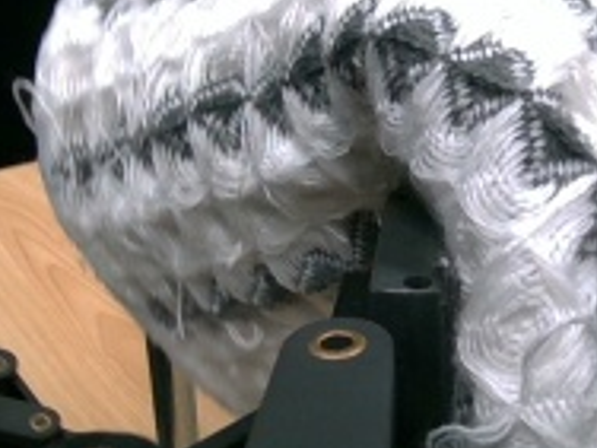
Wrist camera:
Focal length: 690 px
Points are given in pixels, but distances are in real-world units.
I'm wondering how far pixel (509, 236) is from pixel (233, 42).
2.1 inches
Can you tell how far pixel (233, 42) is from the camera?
4.1 inches
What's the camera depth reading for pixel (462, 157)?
3.0 inches
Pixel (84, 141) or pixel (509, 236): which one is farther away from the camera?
pixel (84, 141)
